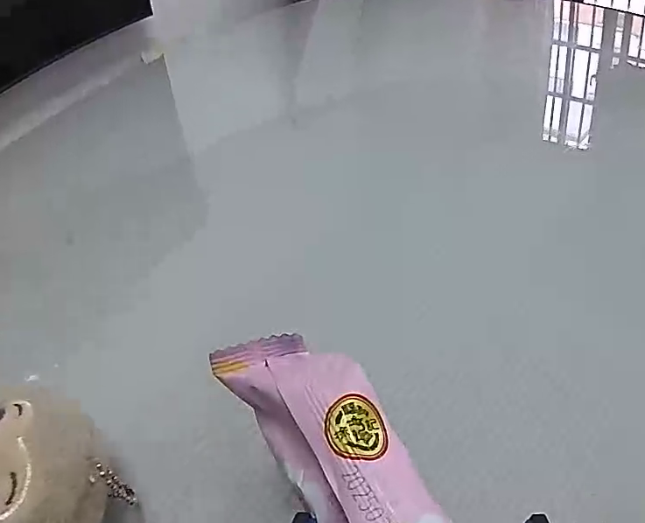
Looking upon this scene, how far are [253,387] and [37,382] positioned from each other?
0.149 m

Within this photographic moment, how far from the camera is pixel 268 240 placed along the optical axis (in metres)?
0.268

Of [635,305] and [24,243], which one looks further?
[24,243]

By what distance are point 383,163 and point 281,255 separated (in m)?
0.098

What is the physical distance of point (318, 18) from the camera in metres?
0.738

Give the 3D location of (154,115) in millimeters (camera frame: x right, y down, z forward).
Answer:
(-160, -144, 485)

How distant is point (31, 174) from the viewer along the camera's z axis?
1.495ft

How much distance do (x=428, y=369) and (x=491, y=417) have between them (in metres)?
0.030

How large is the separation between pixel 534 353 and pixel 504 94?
0.276m

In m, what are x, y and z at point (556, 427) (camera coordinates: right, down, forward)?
(0.075, 0.051, 0.155)

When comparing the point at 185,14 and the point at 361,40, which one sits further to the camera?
the point at 185,14

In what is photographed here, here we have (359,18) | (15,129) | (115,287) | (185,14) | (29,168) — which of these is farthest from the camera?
(185,14)

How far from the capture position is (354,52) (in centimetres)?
53.9

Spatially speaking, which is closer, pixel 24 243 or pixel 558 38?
pixel 24 243

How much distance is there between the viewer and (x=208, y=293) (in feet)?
0.793

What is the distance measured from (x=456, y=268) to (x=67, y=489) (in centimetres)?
17.2

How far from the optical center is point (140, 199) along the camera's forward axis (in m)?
0.340

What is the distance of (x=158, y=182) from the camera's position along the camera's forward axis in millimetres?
354

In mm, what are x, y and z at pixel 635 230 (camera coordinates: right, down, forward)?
(150, -23, 233)

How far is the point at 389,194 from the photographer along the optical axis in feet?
0.930

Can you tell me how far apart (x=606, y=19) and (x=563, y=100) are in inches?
16.61

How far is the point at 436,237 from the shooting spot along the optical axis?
0.809 feet

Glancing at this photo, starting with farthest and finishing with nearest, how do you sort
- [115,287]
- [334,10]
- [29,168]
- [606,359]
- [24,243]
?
[334,10] → [29,168] → [24,243] → [115,287] → [606,359]
